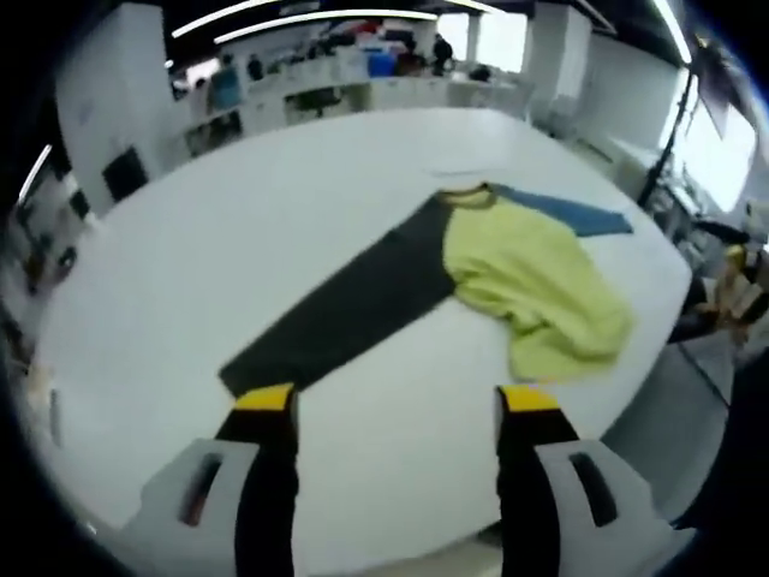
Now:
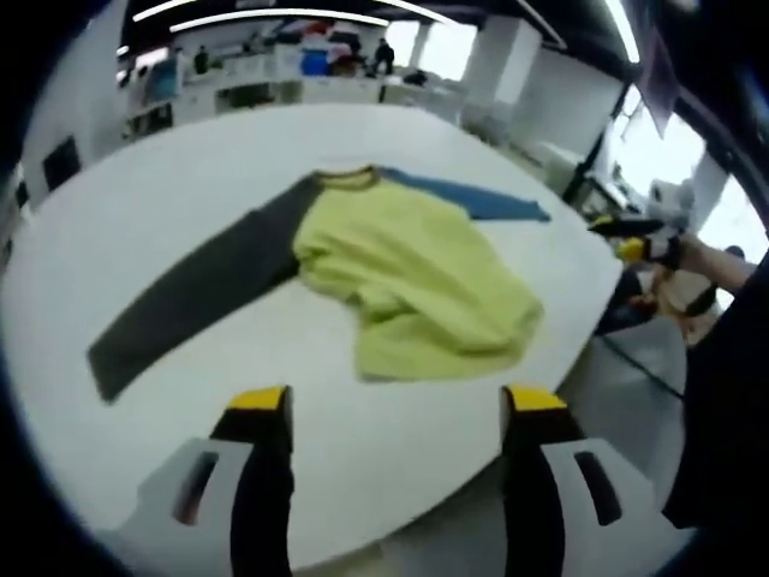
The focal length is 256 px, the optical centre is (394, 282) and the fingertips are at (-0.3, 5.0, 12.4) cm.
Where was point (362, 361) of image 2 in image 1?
[515, 368]
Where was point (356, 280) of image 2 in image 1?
[506, 300]
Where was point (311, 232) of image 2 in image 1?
[460, 255]
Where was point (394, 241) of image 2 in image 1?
[525, 261]
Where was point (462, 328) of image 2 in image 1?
[580, 338]
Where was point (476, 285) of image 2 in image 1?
[587, 300]
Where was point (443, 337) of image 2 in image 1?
[569, 346]
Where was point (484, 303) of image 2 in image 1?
[593, 316]
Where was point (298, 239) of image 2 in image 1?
[448, 262]
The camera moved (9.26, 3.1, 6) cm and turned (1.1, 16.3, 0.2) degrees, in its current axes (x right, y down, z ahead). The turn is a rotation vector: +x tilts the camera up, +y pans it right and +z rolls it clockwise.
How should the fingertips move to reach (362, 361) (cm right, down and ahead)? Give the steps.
Same point in image 1: (515, 368)
Lens distortion: too large to triangulate
Depth ≈ 23.0 cm
Right of the camera ≈ -3.0 cm
Down from the camera ≈ 7.5 cm
Offset = (right, down, depth) - fingertips = (-3.0, 7.5, 23.0) - (-0.3, 5.0, 12.4) = (-2.7, 2.5, 10.6) cm
Would the fingertips close on that exact spot? no
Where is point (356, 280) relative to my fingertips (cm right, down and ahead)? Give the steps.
Same point in image 1: (506, 300)
Lens distortion: too large to triangulate
Depth ≈ 27.2 cm
Right of the camera = (x - centre x) · depth / focal length = (356 - 394) · 27.2 / 256 = -4.0 cm
Down from the camera = (y - centre y) · depth / focal length = (280 - 282) · 27.2 / 256 = -0.2 cm
Offset = (right, down, depth) - fingertips = (-4.0, -0.2, 27.2) - (-0.3, 5.0, 12.4) = (-3.7, -5.2, 14.8) cm
Would the fingertips close on that exact spot? no
